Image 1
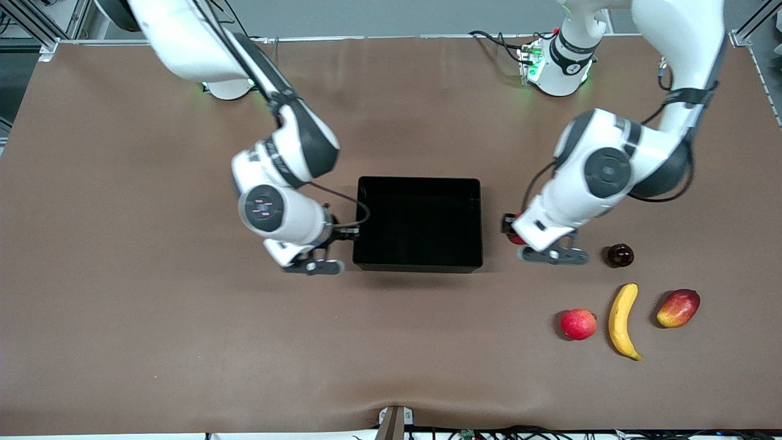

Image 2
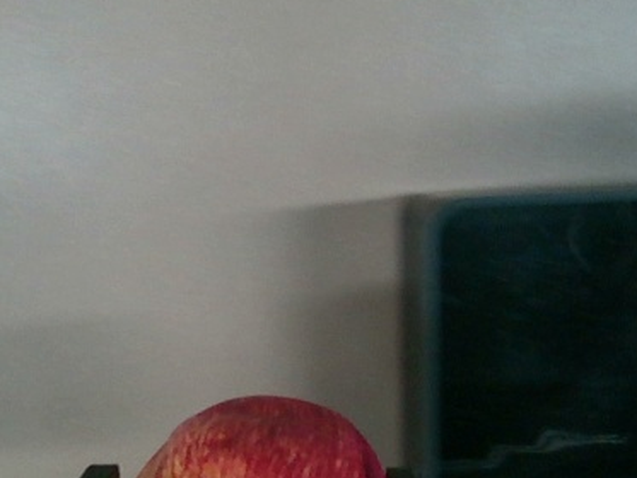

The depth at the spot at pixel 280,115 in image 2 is 33.6 centimetres.
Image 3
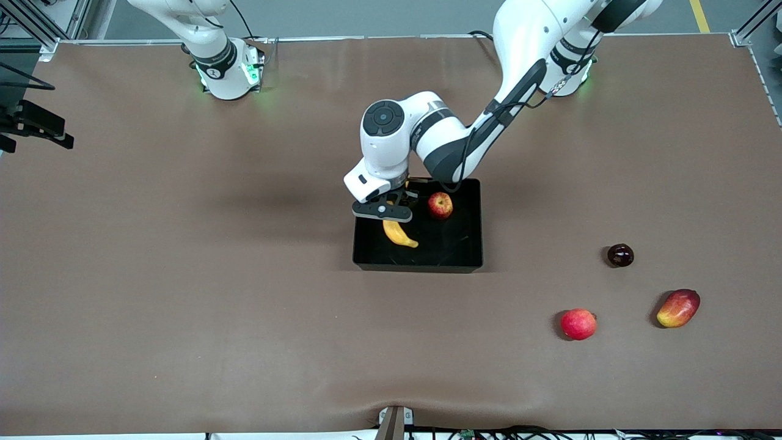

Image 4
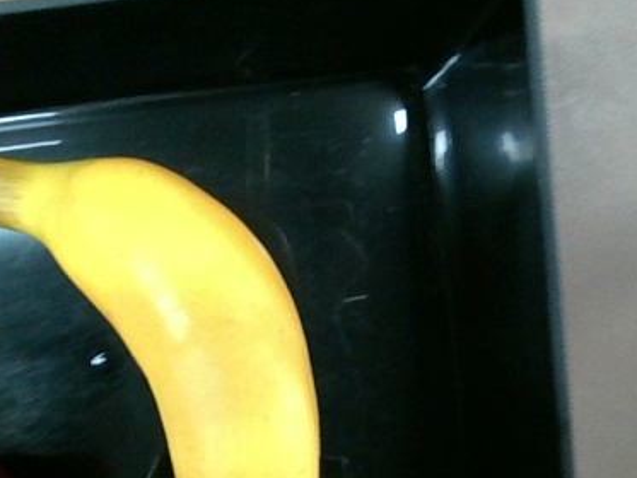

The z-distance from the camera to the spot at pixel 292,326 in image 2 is 35.5 centimetres.
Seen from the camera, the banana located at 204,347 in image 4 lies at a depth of 13.4 centimetres.
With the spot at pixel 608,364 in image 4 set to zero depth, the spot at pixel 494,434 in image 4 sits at -4.1 centimetres.
